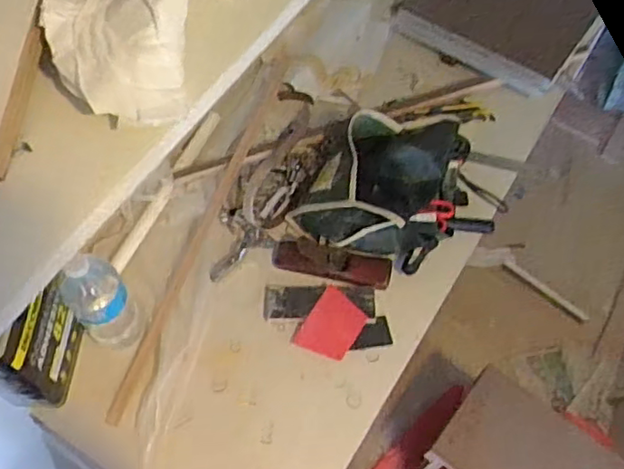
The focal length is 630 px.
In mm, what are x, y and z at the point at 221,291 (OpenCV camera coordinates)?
(-152, 96, 1052)

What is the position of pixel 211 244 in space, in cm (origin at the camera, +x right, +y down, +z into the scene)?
(-17.2, 1.8, 107.5)

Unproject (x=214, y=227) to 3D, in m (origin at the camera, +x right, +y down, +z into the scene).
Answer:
(-0.167, -0.012, 1.084)

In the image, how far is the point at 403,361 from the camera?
3.282 ft

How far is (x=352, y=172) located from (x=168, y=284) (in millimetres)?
356

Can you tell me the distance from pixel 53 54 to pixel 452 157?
791 millimetres

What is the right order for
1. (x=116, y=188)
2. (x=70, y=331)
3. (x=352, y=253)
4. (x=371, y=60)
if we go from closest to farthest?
(x=116, y=188), (x=70, y=331), (x=352, y=253), (x=371, y=60)

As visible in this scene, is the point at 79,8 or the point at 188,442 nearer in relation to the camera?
the point at 79,8

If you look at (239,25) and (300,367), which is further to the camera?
(300,367)

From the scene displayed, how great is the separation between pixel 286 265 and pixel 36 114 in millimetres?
678

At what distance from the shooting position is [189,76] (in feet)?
1.53

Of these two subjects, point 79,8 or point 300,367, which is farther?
point 300,367

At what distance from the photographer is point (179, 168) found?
1.14m

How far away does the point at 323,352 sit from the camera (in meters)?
1.02

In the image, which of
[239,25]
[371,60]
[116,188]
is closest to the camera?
[116,188]

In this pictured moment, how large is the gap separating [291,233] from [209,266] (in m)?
0.15

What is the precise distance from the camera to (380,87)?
1267mm

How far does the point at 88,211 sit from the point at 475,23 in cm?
105.0

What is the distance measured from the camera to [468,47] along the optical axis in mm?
1261

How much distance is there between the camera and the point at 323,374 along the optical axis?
1.00 meters

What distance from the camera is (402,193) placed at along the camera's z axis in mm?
1046

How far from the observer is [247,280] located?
106.4 cm

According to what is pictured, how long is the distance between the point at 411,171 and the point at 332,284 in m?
0.23
